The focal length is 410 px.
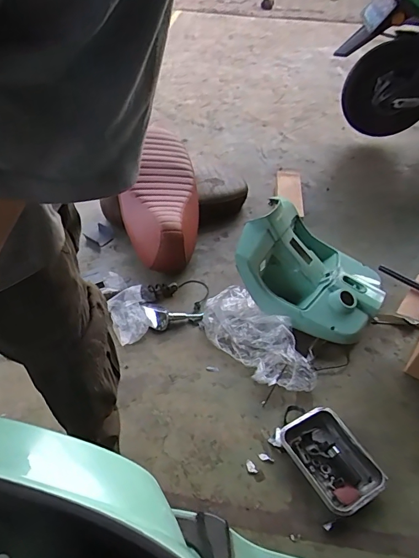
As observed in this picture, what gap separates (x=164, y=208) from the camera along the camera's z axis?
154.5cm

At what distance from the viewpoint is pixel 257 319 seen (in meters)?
1.366

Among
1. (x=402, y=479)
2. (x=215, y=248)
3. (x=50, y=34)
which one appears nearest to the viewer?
(x=50, y=34)

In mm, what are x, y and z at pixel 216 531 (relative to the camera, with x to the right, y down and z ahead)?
(12, 399, 628)

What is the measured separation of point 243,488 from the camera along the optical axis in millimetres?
1047

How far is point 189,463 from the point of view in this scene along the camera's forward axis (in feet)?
3.603

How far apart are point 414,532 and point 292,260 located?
84.2 cm

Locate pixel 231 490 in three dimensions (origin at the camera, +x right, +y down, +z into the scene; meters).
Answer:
(0.058, 0.552, 1.046)

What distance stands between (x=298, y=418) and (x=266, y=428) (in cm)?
9.6

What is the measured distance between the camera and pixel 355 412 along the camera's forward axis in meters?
1.244

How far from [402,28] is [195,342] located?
2.217 meters

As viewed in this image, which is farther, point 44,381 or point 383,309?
point 383,309

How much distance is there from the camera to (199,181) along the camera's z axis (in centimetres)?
187.1

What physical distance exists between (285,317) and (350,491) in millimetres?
522

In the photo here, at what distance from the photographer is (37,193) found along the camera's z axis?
0.794 ft

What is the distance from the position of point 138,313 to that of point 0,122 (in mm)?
1222

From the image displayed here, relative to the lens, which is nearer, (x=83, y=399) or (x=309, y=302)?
(x=83, y=399)

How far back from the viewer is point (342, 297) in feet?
4.425

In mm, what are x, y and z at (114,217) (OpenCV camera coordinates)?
(-403, -256, 1761)

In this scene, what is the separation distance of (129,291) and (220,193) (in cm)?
65.8

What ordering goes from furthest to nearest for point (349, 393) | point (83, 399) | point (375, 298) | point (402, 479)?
point (375, 298), point (349, 393), point (402, 479), point (83, 399)

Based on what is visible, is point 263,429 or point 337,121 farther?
point 337,121

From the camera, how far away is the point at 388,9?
6.698 feet
